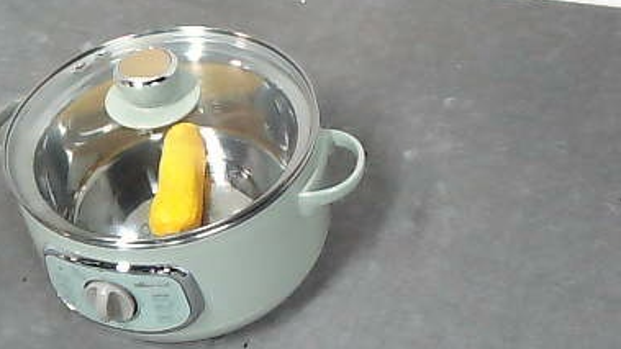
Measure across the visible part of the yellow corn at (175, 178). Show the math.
Real size ≈ 3.6 cm
Opposite edges: (159, 178), (203, 180)
Apparent size = sqrt((203 - 159)^2 + (180 - 178)^2) = 44 px
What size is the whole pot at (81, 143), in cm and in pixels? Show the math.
Real size ≈ 26.3 cm
Opposite edges: (125, 36), (254, 319)
Apparent size = sqrt((254 - 125)^2 + (319 - 36)^2) = 311 px
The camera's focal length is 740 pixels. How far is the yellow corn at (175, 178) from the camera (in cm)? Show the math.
Distance = focal length * real size / apparent size = 740 * 3.6 / 44 = 60.5 cm
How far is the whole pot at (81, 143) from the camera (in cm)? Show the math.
Distance = focal length * real size / apparent size = 740 * 26.3 / 311 = 62.6 cm
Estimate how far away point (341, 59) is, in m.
0.788
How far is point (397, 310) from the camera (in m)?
0.591
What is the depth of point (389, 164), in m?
0.688
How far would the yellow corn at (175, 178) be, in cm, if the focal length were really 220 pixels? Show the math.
Distance = focal length * real size / apparent size = 220 * 3.6 / 44 = 18.0 cm
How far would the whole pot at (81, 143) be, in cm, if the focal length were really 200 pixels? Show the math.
Distance = focal length * real size / apparent size = 200 * 26.3 / 311 = 16.9 cm
